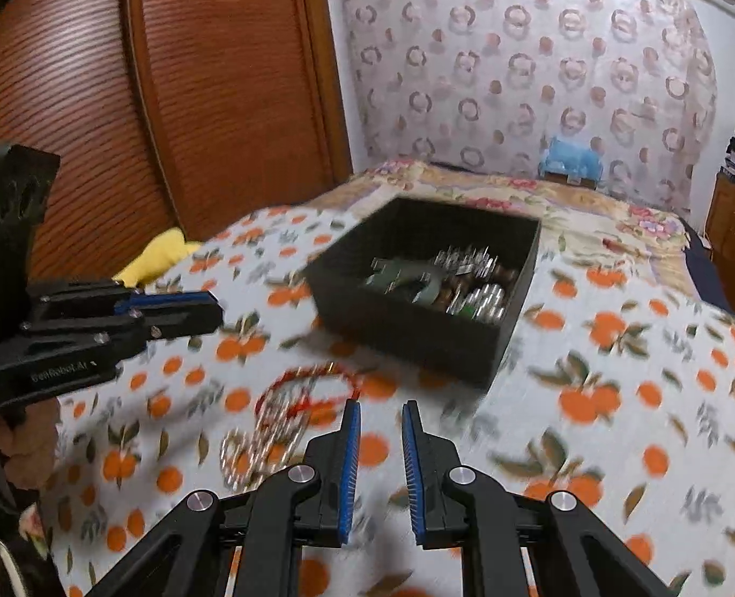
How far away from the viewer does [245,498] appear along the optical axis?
0.07 meters

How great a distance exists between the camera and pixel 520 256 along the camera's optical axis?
0.24 meters

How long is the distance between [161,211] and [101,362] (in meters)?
0.91

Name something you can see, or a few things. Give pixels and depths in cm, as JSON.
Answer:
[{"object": "black box", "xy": [426, 290], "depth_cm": 22.5}]

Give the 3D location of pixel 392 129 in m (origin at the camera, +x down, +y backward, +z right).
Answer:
(-1.169, -2.069, 0.158)

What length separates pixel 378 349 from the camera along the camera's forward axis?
21.6cm

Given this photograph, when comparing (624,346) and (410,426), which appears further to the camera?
(624,346)

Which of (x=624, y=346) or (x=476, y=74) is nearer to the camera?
(x=624, y=346)

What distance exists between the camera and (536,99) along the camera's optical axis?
4.879 feet

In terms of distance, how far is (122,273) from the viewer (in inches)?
21.51

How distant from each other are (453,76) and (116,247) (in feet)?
6.37

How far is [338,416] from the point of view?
0.608 feet

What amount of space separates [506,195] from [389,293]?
115.1cm

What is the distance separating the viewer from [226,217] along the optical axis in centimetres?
98.2

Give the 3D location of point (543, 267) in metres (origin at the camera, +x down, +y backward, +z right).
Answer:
(-0.030, -0.265, 0.157)

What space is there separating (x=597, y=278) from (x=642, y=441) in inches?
6.23

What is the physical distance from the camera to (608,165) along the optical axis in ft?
4.73

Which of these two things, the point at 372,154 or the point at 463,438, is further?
the point at 372,154
